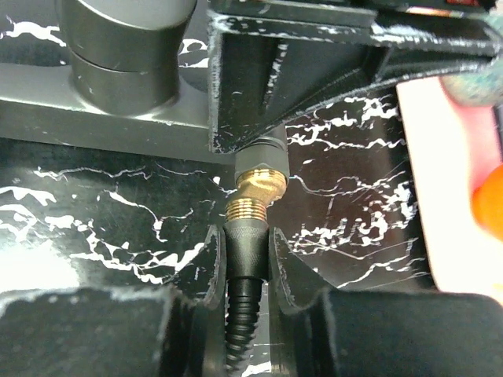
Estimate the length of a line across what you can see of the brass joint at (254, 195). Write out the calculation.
Actual size ≈ 2.5 cm
Opposite edges: (233, 195), (282, 195)
Apparent size = 282 - 233 = 49 px
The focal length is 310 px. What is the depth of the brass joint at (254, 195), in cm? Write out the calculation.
Depth = focal length × actual size / apparent size = 310 × 2.5 / 49 = 15.8 cm
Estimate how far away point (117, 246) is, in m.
0.21
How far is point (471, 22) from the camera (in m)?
0.10
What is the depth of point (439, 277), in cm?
35.0
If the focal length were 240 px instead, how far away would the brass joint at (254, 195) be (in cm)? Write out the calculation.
Depth = focal length × actual size / apparent size = 240 × 2.5 / 49 = 12.2 cm
